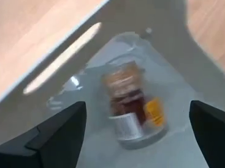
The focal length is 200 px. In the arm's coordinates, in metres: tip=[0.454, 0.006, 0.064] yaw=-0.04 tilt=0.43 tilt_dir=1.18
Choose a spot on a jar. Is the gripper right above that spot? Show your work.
Jar: at (127, 108)
Spot straight below the gripper: (122, 105)
Error right in the image ≈ 0.005 m
Error up in the image ≈ -0.003 m
Image right, in the arm's axes = (cos(yaw), sin(yaw)) = (cos(-0.04), sin(-0.04)) = (0.999, -0.040)
Image up, in the arm's axes = (-sin(yaw), cos(yaw)) = (0.040, 0.999)
Move = error right · image right + error up · image up = 0.005 · (0.999, -0.040) + (-0.003) · (0.040, 0.999) = (0.005, -0.003) m
New position = tip + move = (0.454, 0.006) + (0.005, -0.003) = (0.459, 0.003) m
Length of the move = √(0.005² + (-0.003)²) = 0.006 m
Lined up (within 0.02 m)? 0.006 < 0.02, so yes
